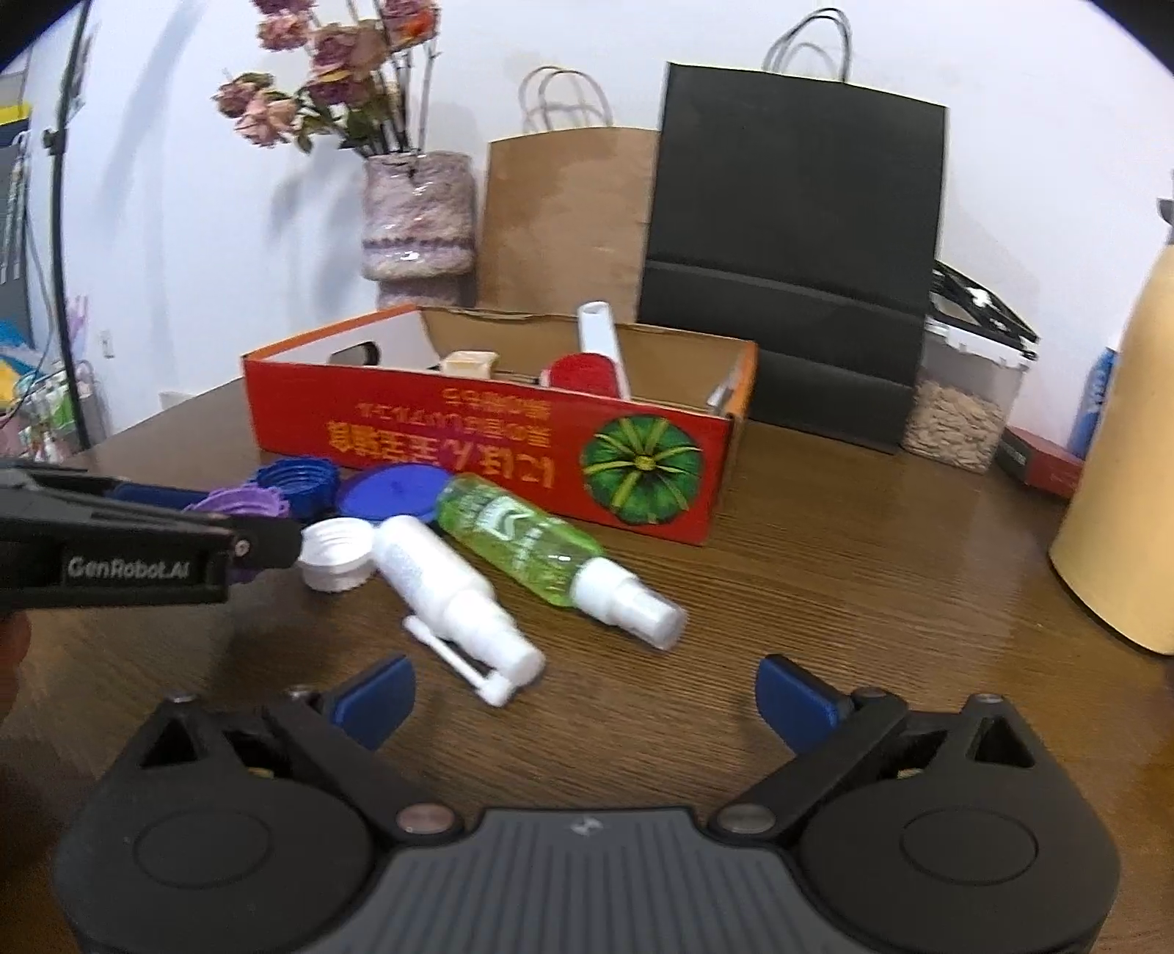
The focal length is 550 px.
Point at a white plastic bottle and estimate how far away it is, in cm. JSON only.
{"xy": [454, 601], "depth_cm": 19.2}
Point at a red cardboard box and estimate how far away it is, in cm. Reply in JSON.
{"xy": [356, 392], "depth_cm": 29.4}
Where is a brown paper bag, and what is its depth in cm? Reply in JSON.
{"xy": [564, 227], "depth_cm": 49.3}
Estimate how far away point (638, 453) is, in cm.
26.1
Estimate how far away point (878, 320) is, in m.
0.389
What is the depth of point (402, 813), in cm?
5.7
